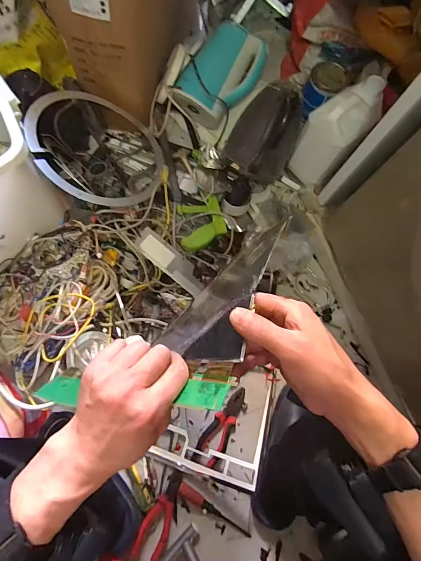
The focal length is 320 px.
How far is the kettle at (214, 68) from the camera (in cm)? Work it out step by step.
Opposite edges: (260, 38), (195, 121)
Physical size across the line of sight ≈ 27.5 cm
Size in pixels = √((260 - 195)² + (121 - 38)²) = 105 px
Distance from the camera = focal length · physical size / size in pixels = 320 · 27.5 / 105 = 83.8 cm
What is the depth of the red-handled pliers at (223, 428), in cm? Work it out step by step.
Opposite edges: (241, 387), (206, 466)
Physical size across the line of sight ≈ 19.1 cm
Size in pixels = √((241 - 206)² + (466 - 387)²) = 86 px
Distance from the camera = focal length · physical size / size in pixels = 320 · 19.1 / 86 = 71.1 cm
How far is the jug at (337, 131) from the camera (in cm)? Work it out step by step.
Opposite edges: (379, 76), (294, 176)
Physical size across the line of sight ≈ 30.1 cm
Size in pixels = √((379 - 294)² + (176 - 76)²) = 131 px
Distance from the camera = focal length · physical size / size in pixels = 320 · 30.1 / 131 = 73.5 cm
